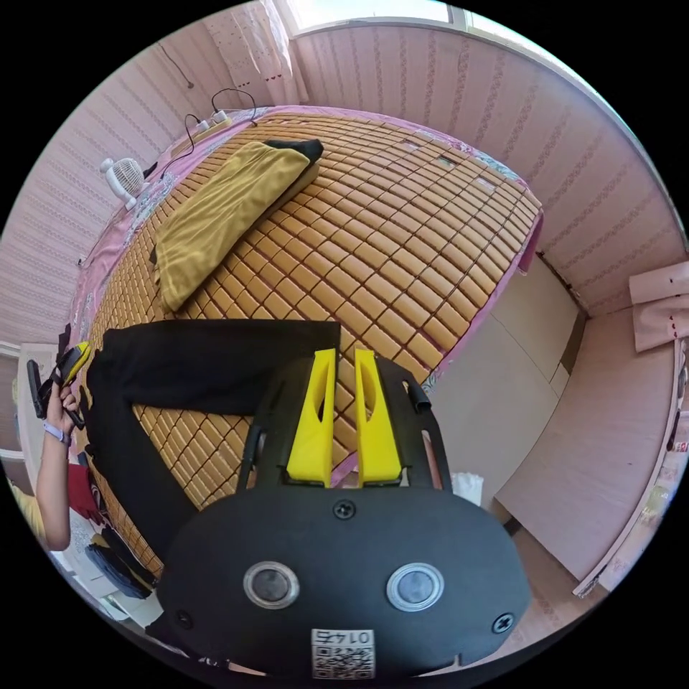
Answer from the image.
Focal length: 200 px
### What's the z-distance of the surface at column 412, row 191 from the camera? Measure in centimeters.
Depth: 23.5 centimeters.

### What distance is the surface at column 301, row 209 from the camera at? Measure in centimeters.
The camera is 25.7 centimeters from the surface at column 301, row 209.

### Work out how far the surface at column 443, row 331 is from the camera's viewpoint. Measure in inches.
8.2 inches, roughly.

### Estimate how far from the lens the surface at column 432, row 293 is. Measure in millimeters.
Its depth is about 214 millimeters.

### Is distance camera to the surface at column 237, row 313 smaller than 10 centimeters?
No.

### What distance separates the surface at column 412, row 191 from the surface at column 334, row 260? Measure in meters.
approx 0.167 meters

